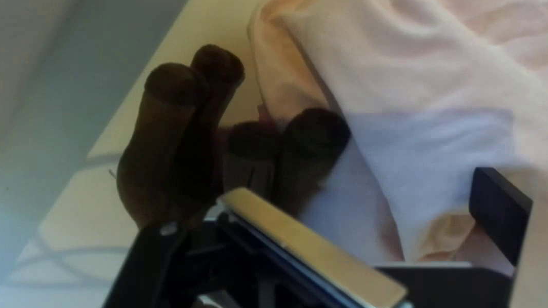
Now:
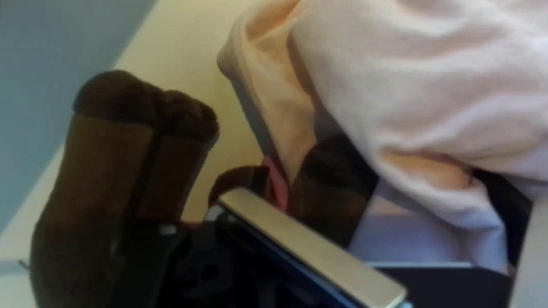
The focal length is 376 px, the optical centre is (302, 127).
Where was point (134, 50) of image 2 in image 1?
[184, 13]
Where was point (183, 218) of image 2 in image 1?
[218, 137]
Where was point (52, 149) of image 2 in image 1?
[129, 84]
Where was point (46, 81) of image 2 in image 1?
[123, 33]
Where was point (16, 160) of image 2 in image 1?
[105, 88]
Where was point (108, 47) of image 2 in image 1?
[165, 10]
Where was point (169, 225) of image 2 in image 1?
on the gripper
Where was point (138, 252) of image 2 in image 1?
on the gripper
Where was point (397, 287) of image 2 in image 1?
on the gripper
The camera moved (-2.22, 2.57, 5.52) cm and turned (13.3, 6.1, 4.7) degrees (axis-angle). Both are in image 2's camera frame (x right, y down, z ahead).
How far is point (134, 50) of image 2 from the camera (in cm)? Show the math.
Match in image 1: (184, 13)
Lens distortion: small
With the camera's turn undone = (184, 13) rotated by (-13.3, -6.1, -4.7) degrees = (138, 112)
Disparity in y = 112 − 50 = 62 px
Pixels from centre = 112 − 127 = -15 px
Depth = (focal length × move down − pixels from centre × move ahead) ÷ disparity = (376 × 2.57 − (-15) × 5.52) ÷ 62 = (966.32 − (-82.8)) ÷ 62 = 1049.12 ÷ 62 = 16.9 cm
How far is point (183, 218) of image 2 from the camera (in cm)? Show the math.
Match in image 1: (218, 137)
Lens distortion: small
With the camera's turn undone = (218, 137) rotated by (-13.3, -6.1, -4.7) degrees = (176, 237)
Disparity in y = 237 − 218 = 19 px
Pixels from centre = 237 − 127 = 110 px
Depth = (focal length × move down − pixels from centre × move ahead) ÷ disparity = (376 × 2.57 − 110 × 5.52) ÷ 19 = (966.32 − 607.2) ÷ 19 = 359.12 ÷ 19 = 18.9 cm
